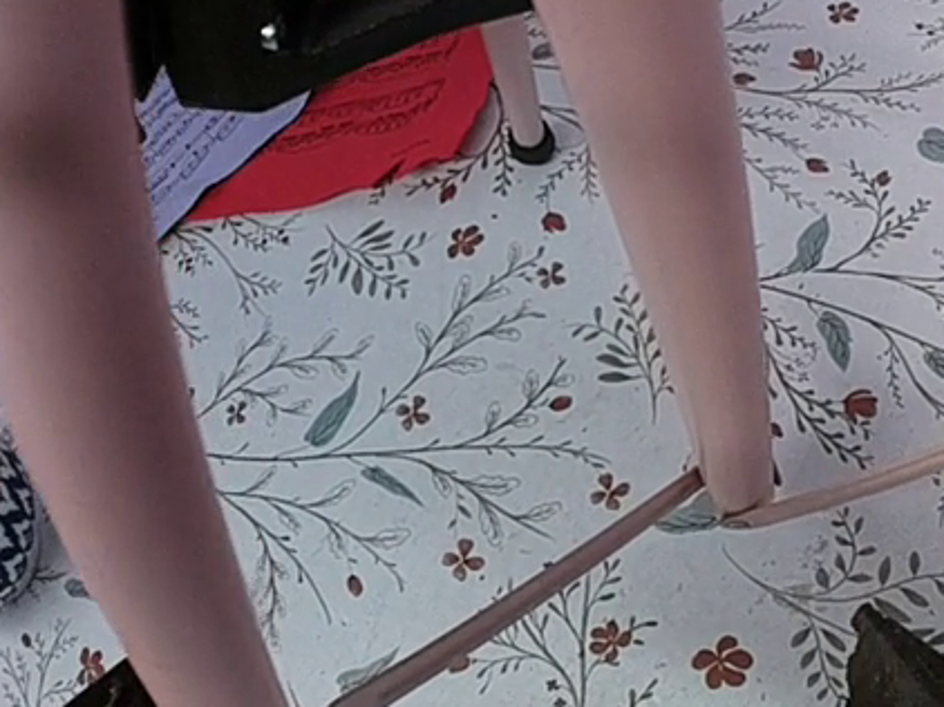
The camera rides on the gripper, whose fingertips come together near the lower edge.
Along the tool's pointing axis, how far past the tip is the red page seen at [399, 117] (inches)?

About 12.6 inches.

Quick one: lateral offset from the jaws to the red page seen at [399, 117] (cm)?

Left by 5.8 centimetres.

